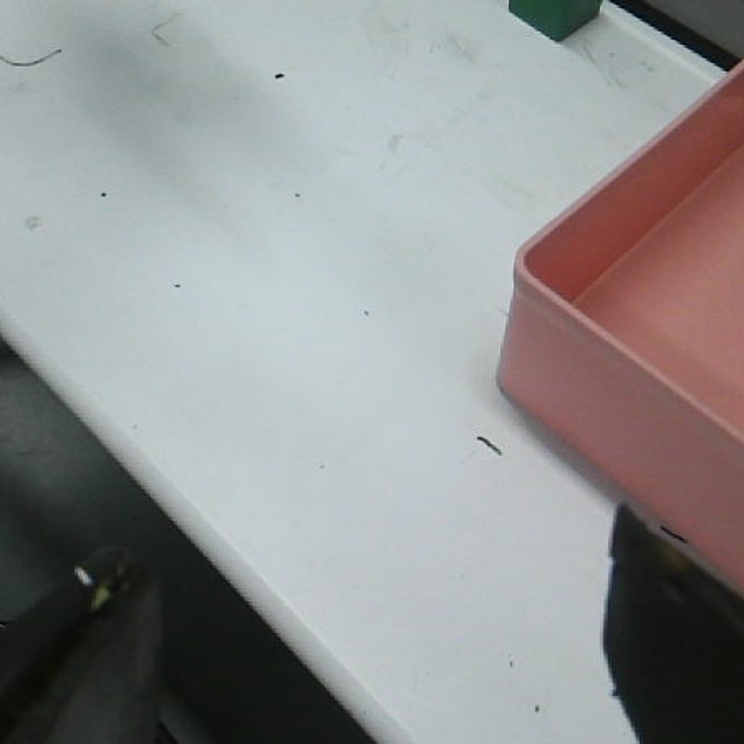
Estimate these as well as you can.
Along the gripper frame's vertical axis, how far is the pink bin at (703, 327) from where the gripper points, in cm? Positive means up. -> -6.3
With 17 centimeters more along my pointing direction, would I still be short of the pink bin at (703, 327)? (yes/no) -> Yes.
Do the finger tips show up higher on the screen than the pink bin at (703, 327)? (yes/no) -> No.
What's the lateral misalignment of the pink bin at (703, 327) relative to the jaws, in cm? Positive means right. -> +18.5
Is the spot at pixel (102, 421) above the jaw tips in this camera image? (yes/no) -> Yes.
